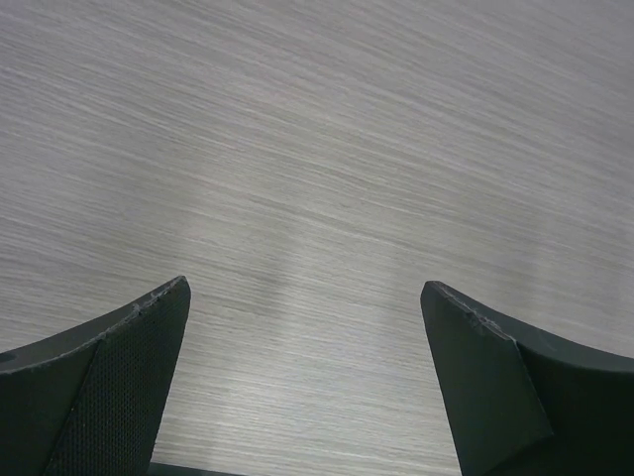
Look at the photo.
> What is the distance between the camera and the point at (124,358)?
~0.095 m
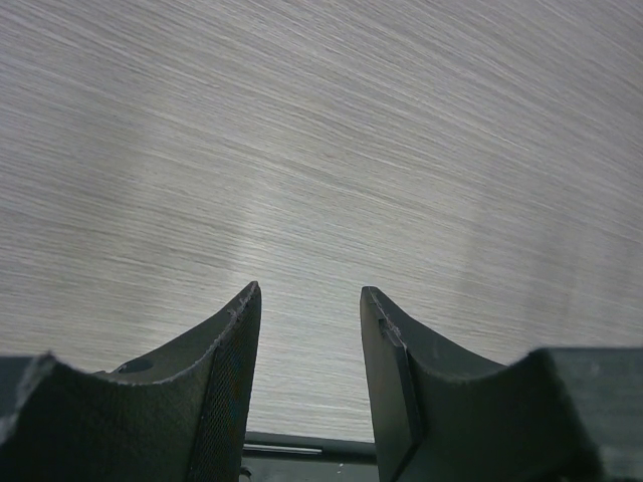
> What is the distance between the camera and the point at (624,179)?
~0.485 m
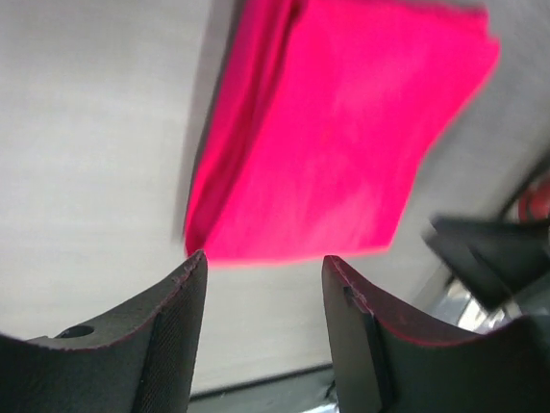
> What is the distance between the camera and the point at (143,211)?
~0.273 m
